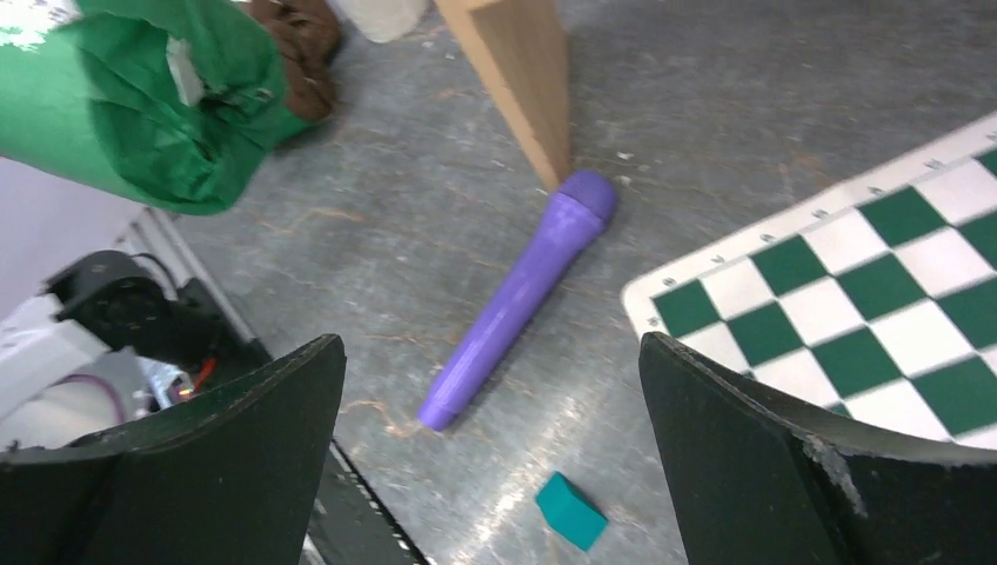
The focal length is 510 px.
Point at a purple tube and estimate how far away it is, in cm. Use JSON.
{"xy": [583, 200], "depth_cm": 38.3}
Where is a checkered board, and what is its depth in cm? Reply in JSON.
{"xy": [836, 303], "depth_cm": 32.6}
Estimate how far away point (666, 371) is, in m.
0.127
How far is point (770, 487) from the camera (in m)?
0.079
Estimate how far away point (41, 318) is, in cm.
41.9
